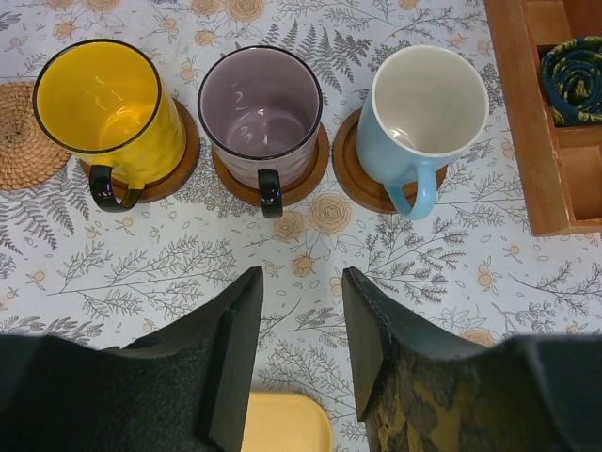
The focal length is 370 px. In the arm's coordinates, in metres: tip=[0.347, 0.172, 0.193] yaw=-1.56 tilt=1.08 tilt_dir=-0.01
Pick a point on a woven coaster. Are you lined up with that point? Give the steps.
Woven coaster: pixel (32, 157)
Spot straight below the gripper: (297, 293)
Gap right in the image ≈ -0.244 m
Gap up in the image ≈ 0.121 m
Image right, in the arm's axes = (cos(yaw), sin(yaw)) = (cos(-1.56), sin(-1.56)) = (0.011, -1.000)
Image up, in the arm's axes = (-sin(yaw), cos(yaw)) = (1.000, 0.011)
Move = gap right × image right + gap up × image up = -0.244 × (0.011, -1.000) + 0.121 × (1.000, 0.011) = (0.118, 0.245) m
New position = tip + move = (0.347, 0.172) + (0.118, 0.245) = (0.465, 0.417) m
Length of the move = √(0.118² + 0.245²) = 0.272 m
Lined up (within 0.02 m)? 0.272 ≥ 0.02, so no
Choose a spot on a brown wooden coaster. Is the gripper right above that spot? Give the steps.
Brown wooden coaster: pixel (362, 188)
Spot straight below the gripper: (297, 293)
Gap right in the image ≈ 0.060 m
Gap up in the image ≈ 0.094 m
Image right, in the arm's axes = (cos(yaw), sin(yaw)) = (cos(-1.56), sin(-1.56)) = (0.011, -1.000)
Image up, in the arm's axes = (-sin(yaw), cos(yaw)) = (1.000, 0.011)
Move = gap right × image right + gap up × image up = 0.060 × (0.011, -1.000) + 0.094 × (1.000, 0.011) = (0.095, -0.059) m
New position = tip + move = (0.347, 0.172) + (0.095, -0.059) = (0.442, 0.113) m
Length of the move = √(0.095² + (-0.059)²) = 0.112 m
Lined up (within 0.02 m)? 0.112 ≥ 0.02, so no
